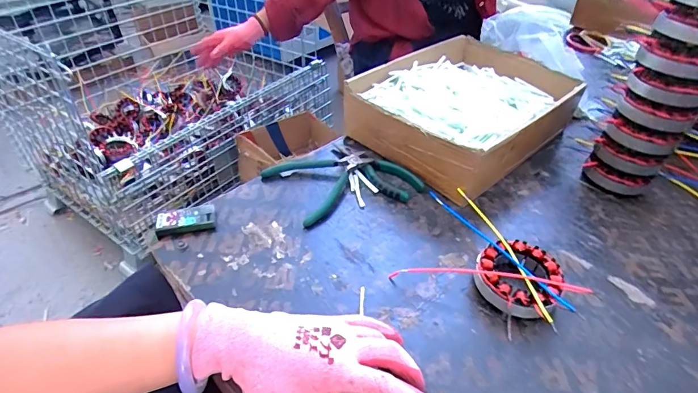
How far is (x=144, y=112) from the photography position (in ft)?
4.616

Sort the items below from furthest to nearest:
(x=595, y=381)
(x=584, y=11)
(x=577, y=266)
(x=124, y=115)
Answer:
(x=124, y=115)
(x=584, y=11)
(x=577, y=266)
(x=595, y=381)

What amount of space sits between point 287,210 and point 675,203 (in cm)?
54.0

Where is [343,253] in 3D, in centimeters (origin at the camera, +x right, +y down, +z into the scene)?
(-0.6, 6.5, 47.4)

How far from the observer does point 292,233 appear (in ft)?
1.631

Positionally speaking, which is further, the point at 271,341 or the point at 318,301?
the point at 318,301

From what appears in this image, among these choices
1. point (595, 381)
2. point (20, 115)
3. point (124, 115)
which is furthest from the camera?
point (124, 115)

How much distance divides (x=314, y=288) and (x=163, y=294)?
147mm

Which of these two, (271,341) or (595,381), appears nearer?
(271,341)

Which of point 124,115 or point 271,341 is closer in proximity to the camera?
point 271,341

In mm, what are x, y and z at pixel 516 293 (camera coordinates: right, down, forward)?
(166, 96, 407)

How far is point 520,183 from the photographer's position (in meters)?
0.590

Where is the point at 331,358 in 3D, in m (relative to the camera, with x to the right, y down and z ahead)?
(-0.013, 0.117, 0.297)

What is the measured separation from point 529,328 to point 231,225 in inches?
13.80

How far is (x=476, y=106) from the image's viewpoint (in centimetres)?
61.6

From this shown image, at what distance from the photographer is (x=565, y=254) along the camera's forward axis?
49.2cm

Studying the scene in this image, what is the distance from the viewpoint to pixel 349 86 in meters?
0.606

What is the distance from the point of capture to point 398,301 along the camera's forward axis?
1.411 feet

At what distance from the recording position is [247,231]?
49.4 centimetres

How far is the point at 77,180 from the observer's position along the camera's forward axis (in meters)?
1.135

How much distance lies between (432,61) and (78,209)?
1.082 metres

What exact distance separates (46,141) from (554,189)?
1250 millimetres

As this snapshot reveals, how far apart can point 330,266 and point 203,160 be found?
2.566 feet
